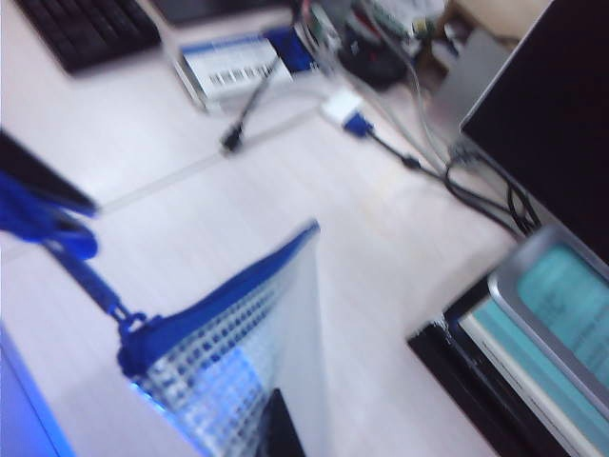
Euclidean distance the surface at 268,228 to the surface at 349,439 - 0.248 meters
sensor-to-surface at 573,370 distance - 0.402 meters
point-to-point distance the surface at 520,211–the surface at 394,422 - 0.334 meters
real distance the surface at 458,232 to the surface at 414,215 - 0.063 meters
